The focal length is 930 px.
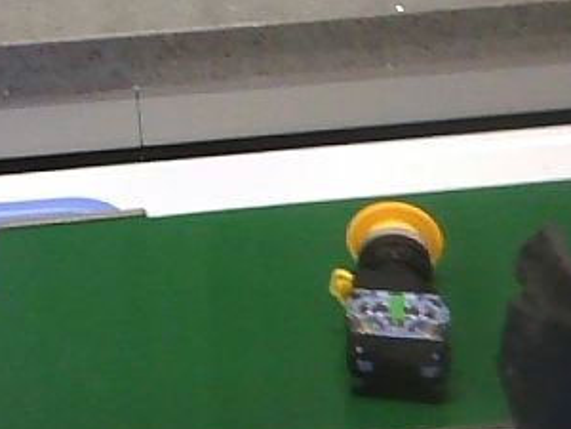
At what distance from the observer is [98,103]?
2.000 ft

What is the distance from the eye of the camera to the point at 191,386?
0.36 metres

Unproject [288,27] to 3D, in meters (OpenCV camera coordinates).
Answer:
(0.002, -0.120, 0.596)

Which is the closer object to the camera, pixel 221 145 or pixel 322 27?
pixel 322 27

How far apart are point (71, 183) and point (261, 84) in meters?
0.14

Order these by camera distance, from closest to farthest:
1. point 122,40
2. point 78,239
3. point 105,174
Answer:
point 78,239
point 122,40
point 105,174

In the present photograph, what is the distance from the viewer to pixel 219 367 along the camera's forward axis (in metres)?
0.37

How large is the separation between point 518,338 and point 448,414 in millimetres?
250

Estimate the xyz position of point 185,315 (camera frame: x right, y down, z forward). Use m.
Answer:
(-0.042, 0.042, 0.393)

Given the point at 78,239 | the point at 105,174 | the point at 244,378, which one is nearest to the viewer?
the point at 244,378

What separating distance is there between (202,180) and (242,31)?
10.2cm

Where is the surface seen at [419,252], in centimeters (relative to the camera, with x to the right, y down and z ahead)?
(5.3, 1.5, 38.5)

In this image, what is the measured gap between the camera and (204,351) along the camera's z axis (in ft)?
1.23

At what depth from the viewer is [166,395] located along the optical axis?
0.35m

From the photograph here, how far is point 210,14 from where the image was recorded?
60.9 cm

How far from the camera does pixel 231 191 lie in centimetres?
60.5

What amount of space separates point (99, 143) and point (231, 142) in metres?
0.09

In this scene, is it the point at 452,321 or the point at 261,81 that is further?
the point at 261,81

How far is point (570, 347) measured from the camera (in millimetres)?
95

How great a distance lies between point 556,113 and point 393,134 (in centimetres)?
11.5

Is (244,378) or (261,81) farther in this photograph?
(261,81)

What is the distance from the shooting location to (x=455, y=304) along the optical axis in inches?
15.59

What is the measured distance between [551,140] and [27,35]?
357 mm
